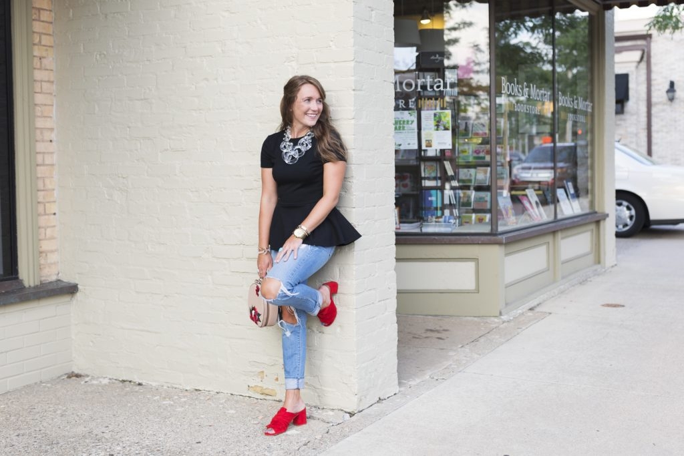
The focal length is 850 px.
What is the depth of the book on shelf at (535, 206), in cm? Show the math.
Endpoints: (525, 189), (541, 220)
Real span: about 36.7 cm
Apparent span = sqrt((541 - 525)^2 + (220 - 189)^2) = 35 px
Distance = focal length * real span / apparent span = 850 * 36.7 / 35 = 891.3 cm
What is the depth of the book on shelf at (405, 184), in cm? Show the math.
Endpoints: (402, 169), (402, 195)
Real span: about 25.1 cm
Apparent span = 195 - 169 = 26 px
Distance = focal length * real span / apparent span = 850 * 25.1 / 26 = 820.6 cm
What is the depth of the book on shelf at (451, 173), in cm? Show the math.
Endpoints: (445, 160), (455, 186)
Real span: about 26.9 cm
Apparent span = sqrt((455 - 445)^2 + (186 - 160)^2) = 28 px
Distance = focal length * real span / apparent span = 850 * 26.9 / 28 = 816.6 cm
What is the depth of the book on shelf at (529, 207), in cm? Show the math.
Endpoints: (523, 195), (538, 220)
Real span: about 30.3 cm
Apparent span = sqrt((538 - 523)^2 + (220 - 195)^2) = 29 px
Distance = focal length * real span / apparent span = 850 * 30.3 / 29 = 888.1 cm
